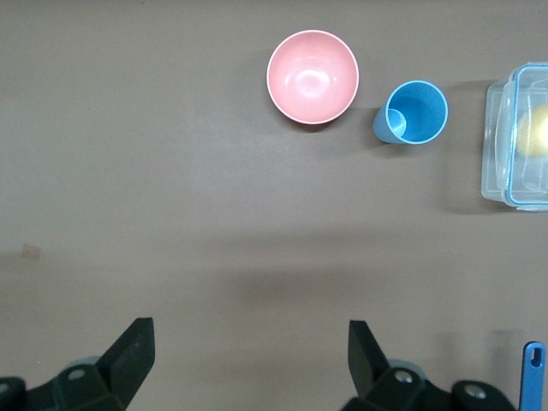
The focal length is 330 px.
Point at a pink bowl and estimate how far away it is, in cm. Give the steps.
Location: (312, 74)
Opposite edges: (312, 30), (312, 123)
Span in pixels = 123 - 30 = 93 px
Physical span ≈ 13.3 cm
Distance from the camera = focal length · physical span / span in pixels = 330 · 13.3 / 93 = 47.2 cm
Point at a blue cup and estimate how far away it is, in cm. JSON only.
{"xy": [412, 117], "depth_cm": 51.3}
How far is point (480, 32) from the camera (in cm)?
52.8
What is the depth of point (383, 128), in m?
0.476
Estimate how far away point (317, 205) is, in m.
0.548
